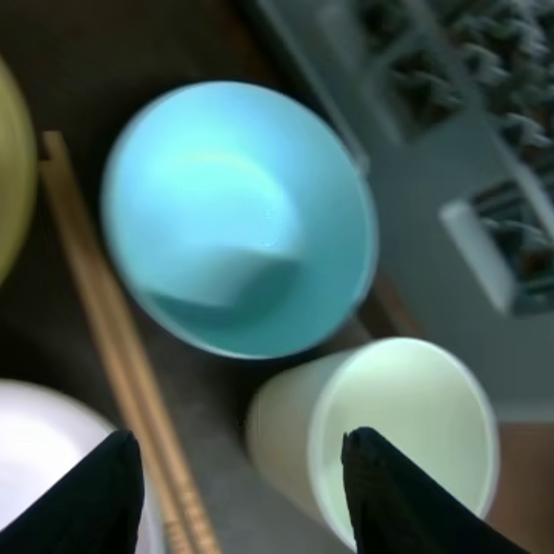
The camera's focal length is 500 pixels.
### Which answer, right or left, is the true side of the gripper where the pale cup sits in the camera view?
right

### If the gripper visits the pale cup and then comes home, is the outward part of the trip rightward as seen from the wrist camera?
yes

